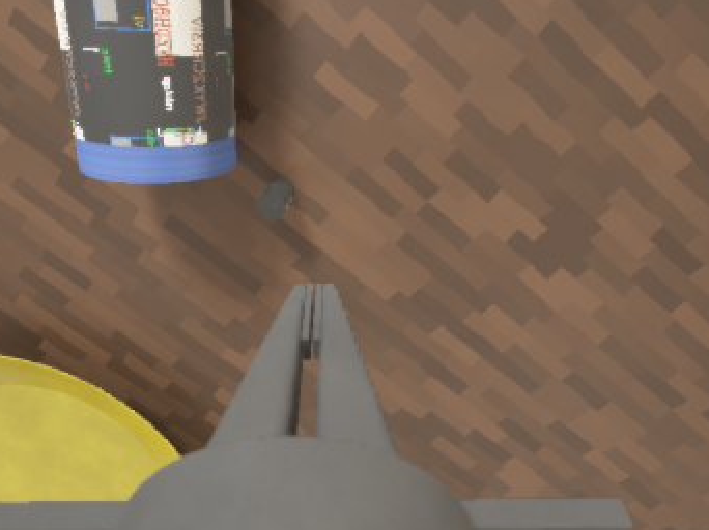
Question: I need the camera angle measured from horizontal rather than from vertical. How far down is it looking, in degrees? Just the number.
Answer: 65

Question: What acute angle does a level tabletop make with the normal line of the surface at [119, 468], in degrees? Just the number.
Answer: 90

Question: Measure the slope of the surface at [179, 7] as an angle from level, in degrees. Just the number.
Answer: 44

